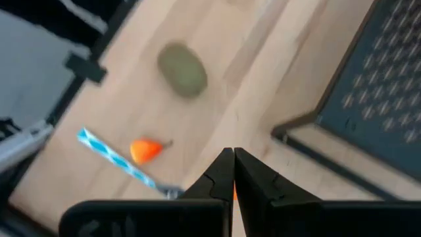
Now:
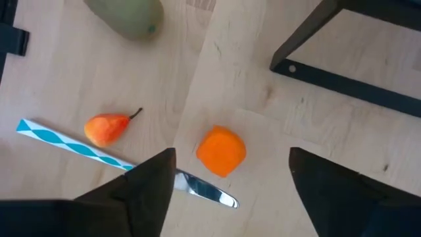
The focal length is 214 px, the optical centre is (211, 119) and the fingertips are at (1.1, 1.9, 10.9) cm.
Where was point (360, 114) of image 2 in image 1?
[326, 180]
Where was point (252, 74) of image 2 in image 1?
[257, 136]
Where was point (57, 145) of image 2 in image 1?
[102, 155]
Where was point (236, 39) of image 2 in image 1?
[250, 111]
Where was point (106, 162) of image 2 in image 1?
[134, 176]
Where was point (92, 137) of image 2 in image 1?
[134, 155]
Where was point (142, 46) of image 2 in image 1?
[184, 100]
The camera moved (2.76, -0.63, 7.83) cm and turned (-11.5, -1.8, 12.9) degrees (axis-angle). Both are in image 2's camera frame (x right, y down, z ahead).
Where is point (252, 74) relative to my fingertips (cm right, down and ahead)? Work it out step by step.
Match in image 1: (257, 136)
Lens distortion: small
With the camera's turn undone = (257, 136) rotated by (11.5, 1.8, -12.9) degrees = (262, 82)
Parallax in x = 262 - 252 = 10 px
Pixels from centre = 262 - 211 = 51 px
Depth = (focal length * move right - pixels from centre * move ahead) / parallax = (214 * 2.76 - 51 * 7.83) / 10 = (590.64 - 399.33) / 10 = 191.31 / 10 = 19.1 cm
Right of the camera = (x - centre x) * depth / focal length = (252 - 211) * 19.1 / 214 = 3.7 cm
Down from the camera = (y - centre y) * depth / focal length = (74 - 119) * 19.1 / 214 = -4.0 cm
From the fingertips = (right, down, depth) - fingertips = (3.7, -4.0, 19.1) - (1.1, 1.9, 10.9) = (2.6, -5.9, 8.2) cm
Is that point where the fingertips would close? no
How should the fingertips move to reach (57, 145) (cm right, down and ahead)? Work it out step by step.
Match in image 1: (102, 155)
Lens distortion: small
With the camera's turn undone = (102, 155) rotated by (11.5, 1.8, -12.9) degrees = (118, 134)
Parallax in x = 118 - 57 = 61 px
Pixels from centre = 118 - 211 = -93 px
Depth = (focal length * move right - pixels from centre * move ahead) / parallax = (214 * 2.76 - (-93) * 7.83) / 61 = (590.64 - (-728.19)) / 61 = 1318.83 / 61 = 21.6 cm
Right of the camera ~ -15.8 cm
Down from the camera ~ 2.7 cm
From the fingertips = (right, down, depth) - fingertips = (-15.8, 2.7, 21.6) - (1.1, 1.9, 10.9) = (-16.9, 0.8, 10.7) cm
Is that point where the fingertips would close? no
